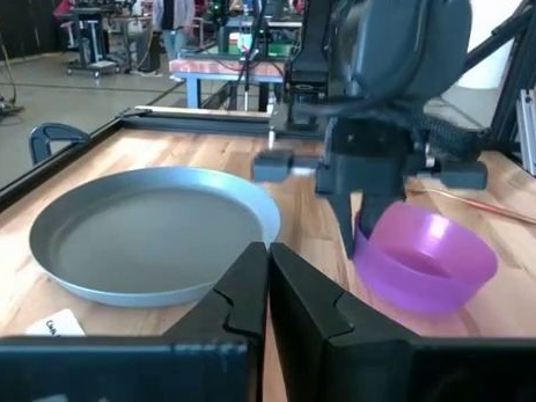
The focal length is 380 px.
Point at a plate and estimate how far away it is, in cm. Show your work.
Location: (155, 235)
Edges: (29, 236), (277, 236)
Size in pixels = 277 - 29 = 248 px
True size ≈ 25.0 cm
Distance = focal length × true size / size in pixels = 380 × 25.0 / 248 = 38.3 cm
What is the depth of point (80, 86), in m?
4.624
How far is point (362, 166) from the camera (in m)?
0.286
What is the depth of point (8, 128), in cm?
353.2
